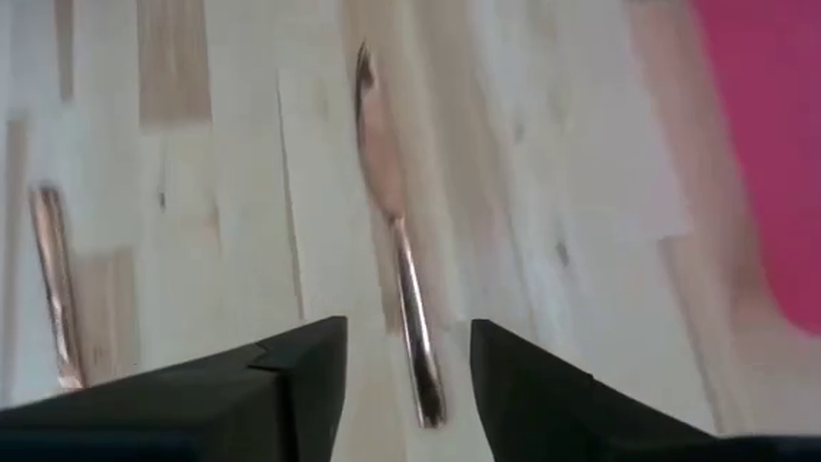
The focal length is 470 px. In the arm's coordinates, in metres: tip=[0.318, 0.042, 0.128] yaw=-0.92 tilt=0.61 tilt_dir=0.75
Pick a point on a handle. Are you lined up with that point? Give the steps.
Handle: at (424, 358)
Spot straight below the gripper: (402, 359)
Gap right in the picture ≈ 0.011 m
Gap up in the picture ≈ 0.001 m
Picture right, in the arm's axes = (cos(yaw), sin(yaw)) = (cos(-0.92), sin(-0.92)) = (0.606, -0.796)
Picture up, in the arm's axes = (-sin(yaw), cos(yaw)) = (0.796, 0.606)
Move = gap right × picture right + gap up × picture up = 0.011 × (0.606, -0.796) + 0.001 × (0.796, 0.606) = (0.007, -0.008) m
Goal = tip + move = (0.318, 0.042) + (0.007, -0.008) = (0.325, 0.034) m
Distance to move = √(0.007² + (-0.008)²) = 0.011 m
Lined up (within 0.02 m)? 0.011 < 0.02, so yes
